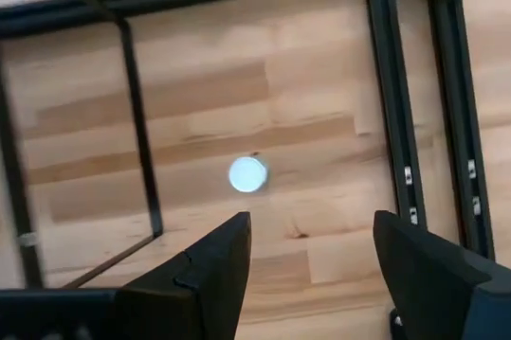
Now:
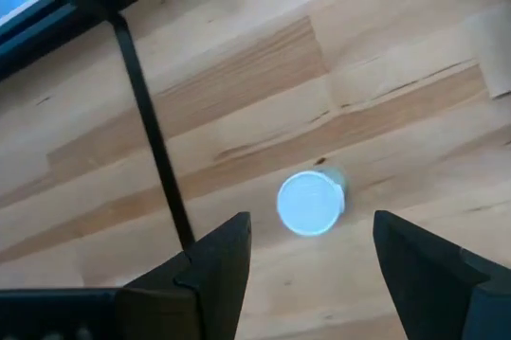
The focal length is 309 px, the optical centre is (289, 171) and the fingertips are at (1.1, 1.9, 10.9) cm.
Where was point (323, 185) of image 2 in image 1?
[256, 166]
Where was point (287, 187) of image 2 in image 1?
[233, 165]
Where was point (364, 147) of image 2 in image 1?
[283, 149]
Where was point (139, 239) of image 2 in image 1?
[111, 188]
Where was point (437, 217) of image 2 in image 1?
[317, 198]
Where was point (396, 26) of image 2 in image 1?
[313, 82]
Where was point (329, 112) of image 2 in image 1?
[265, 124]
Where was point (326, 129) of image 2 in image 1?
[262, 134]
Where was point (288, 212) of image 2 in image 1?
[235, 178]
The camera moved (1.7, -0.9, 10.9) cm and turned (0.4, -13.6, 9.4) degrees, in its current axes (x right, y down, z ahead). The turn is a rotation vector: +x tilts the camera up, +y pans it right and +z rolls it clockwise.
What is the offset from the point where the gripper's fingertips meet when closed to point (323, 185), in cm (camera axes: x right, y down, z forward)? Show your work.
Same point in image 1: (256, 166)
Lens distortion: small, but the parallax is too slight for a reliable depth
Estimated depth ≈ 12.9 cm
Right of the camera = (x − centre x) × depth ÷ focal length = (323 − 289) × 12.9 ÷ 309 = 1.4 cm
Down from the camera = (y − centre y) × depth ÷ focal length = (185 − 171) × 12.9 ÷ 309 = 0.6 cm
From the fingertips = (right, down, depth) − fingertips = (1.4, 0.6, 12.9) − (1.1, 1.9, 10.9) = (0.3, -1.3, 2.0) cm
Between the fingers? no
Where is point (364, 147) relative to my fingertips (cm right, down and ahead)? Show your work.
Same point in image 1: (283, 149)
Lens distortion: small
With the camera's turn undone = (283, 149) rotated by (-0.4, 13.6, -9.4) degrees = (354, 146)
Parallax in x = 354 − 364 = -10 px
Pixels from centre = 354 − 289 = 65 px
Depth = (focal length × move right − pixels from centre × move ahead) ÷ parallax = (309 × 1.7 − 65 × 10.9) ÷ (-10) = (525.3 − 708.5) ÷ (-10) = -183.2 ÷ (-10) = 18.3 cm
Right of the camera = (x − centre x) × depth ÷ focal length = (364 − 289) × 18.3 ÷ 309 = 4.4 cm
Down from the camera = (y − centre y) × depth ÷ focal length = (147 − 171) × 18.3 ÷ 309 = -1.4 cm
From the fingertips = (right, down, depth) − fingertips = (4.4, -1.4, 18.3) − (1.1, 1.9, 10.9) = (3.3, -3.3, 7.4) cm
Between the fingers? no
